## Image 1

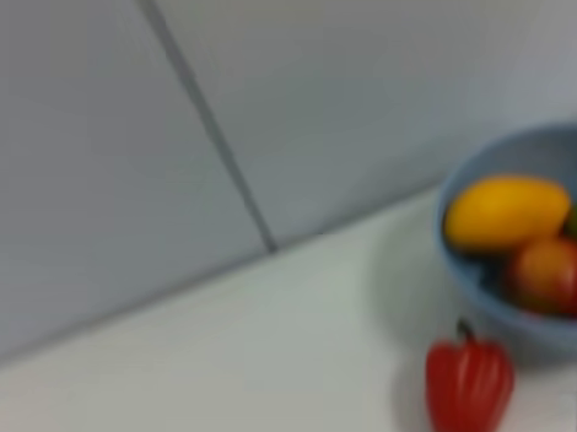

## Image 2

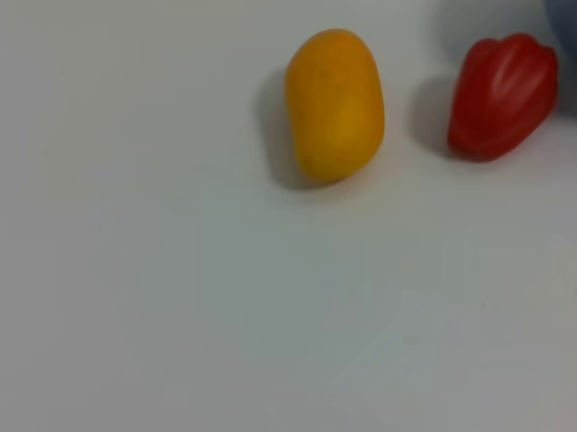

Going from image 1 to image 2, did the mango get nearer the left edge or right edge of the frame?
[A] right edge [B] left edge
[B] left edge
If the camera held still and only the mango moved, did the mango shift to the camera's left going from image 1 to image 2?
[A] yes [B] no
[A] yes
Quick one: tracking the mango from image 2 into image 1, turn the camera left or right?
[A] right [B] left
[A] right
